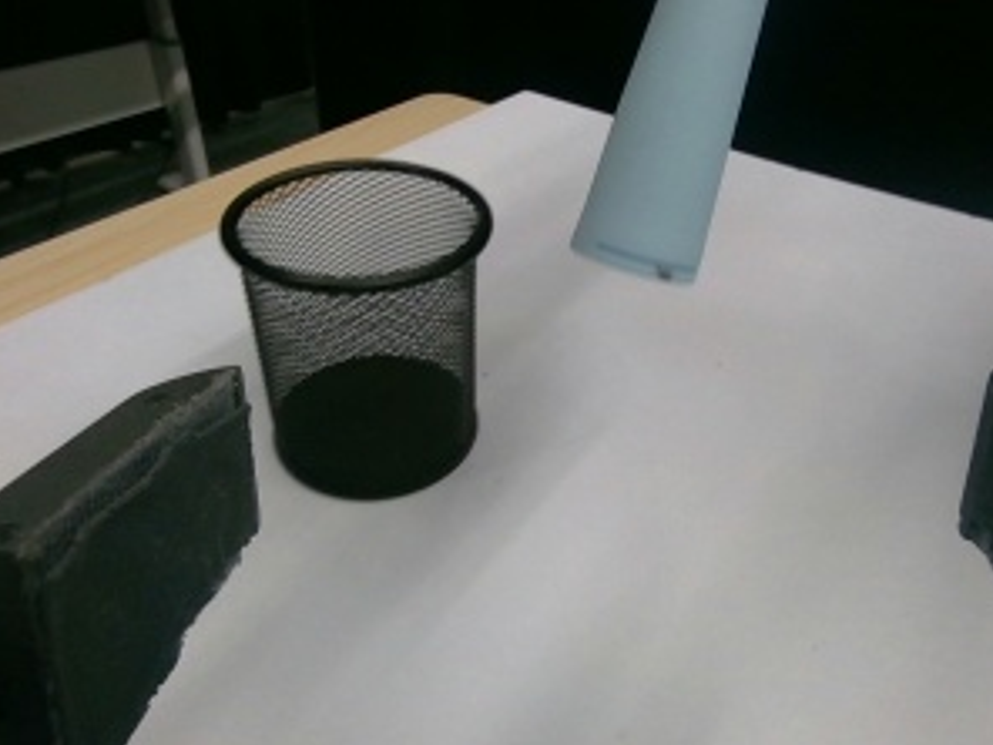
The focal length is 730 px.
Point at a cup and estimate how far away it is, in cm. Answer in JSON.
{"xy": [360, 330], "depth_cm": 22.8}
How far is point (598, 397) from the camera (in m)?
0.333
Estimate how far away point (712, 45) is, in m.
0.146
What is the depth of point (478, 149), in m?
0.549
